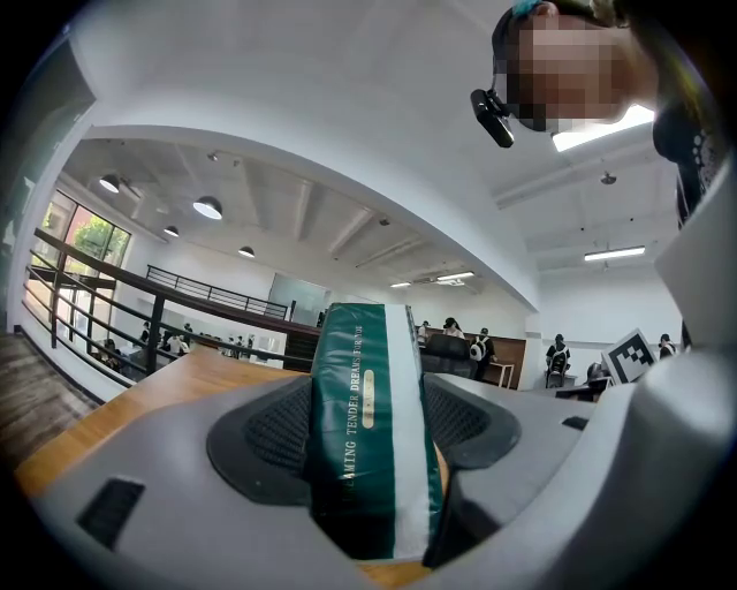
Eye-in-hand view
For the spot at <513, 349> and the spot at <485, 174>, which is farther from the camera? spot at <513, 349>
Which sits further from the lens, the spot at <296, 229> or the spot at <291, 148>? spot at <296, 229>
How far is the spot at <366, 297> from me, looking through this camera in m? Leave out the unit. 7.17
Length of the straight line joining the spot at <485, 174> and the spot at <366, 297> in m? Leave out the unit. 5.81
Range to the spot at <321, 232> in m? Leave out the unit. 5.58
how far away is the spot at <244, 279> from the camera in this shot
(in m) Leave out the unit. 5.39
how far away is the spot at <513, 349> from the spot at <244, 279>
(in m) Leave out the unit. 8.58
